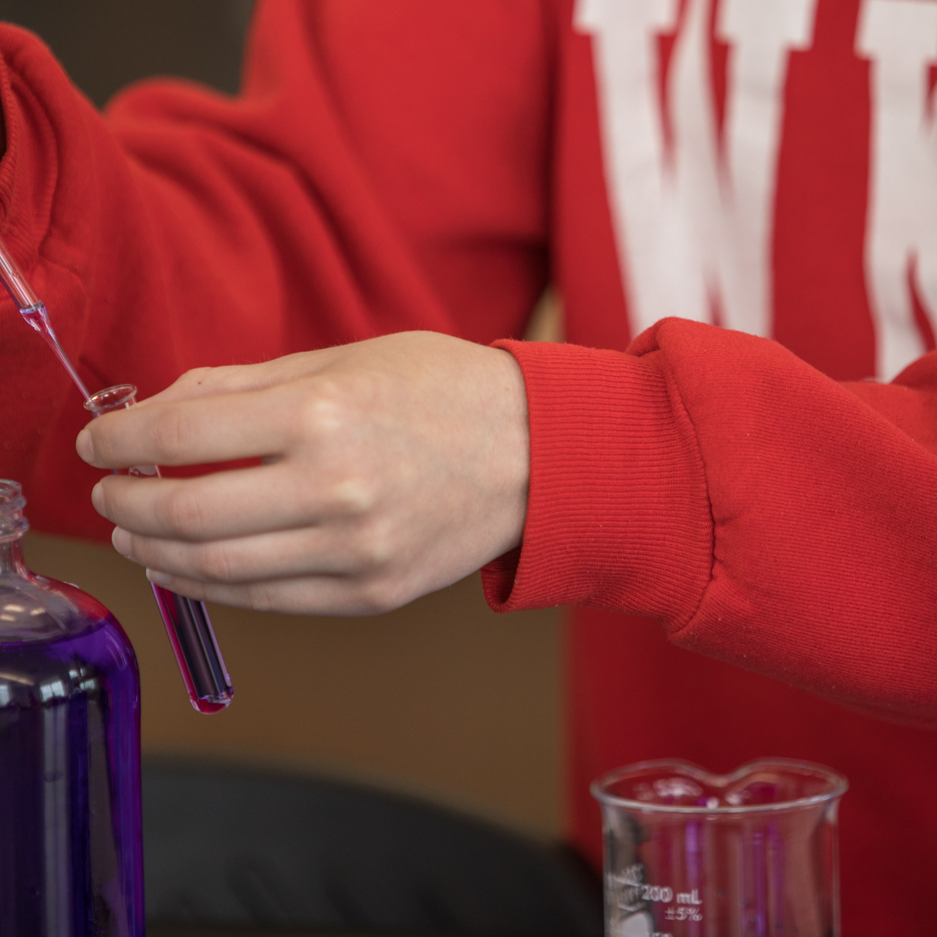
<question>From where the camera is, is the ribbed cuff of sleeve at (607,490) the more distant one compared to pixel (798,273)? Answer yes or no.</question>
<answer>no</answer>
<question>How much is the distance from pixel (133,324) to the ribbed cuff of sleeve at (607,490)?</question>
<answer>0.263 metres</answer>
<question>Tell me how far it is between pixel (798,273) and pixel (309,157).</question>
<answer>0.232 metres</answer>
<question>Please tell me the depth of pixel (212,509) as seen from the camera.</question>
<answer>0.828 metres</answer>
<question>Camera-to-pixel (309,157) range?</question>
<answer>1.201 metres</answer>
